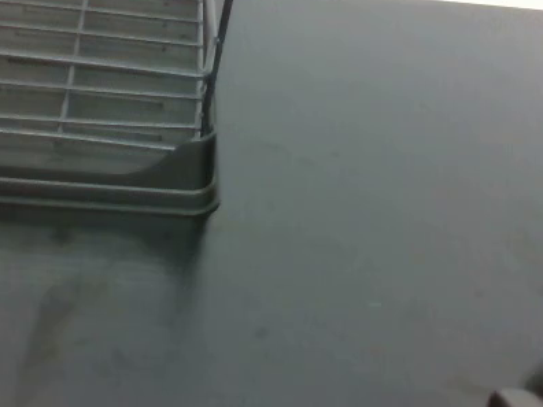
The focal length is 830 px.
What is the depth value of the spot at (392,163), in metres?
The depth is 0.503 m.
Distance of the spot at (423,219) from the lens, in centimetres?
46.7 cm.
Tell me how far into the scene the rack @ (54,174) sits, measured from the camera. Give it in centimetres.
It's about 42.6 cm away.
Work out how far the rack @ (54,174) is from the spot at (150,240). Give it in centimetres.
approx 6.4 cm
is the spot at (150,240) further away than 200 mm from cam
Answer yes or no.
yes
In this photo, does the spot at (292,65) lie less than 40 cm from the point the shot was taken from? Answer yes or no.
no
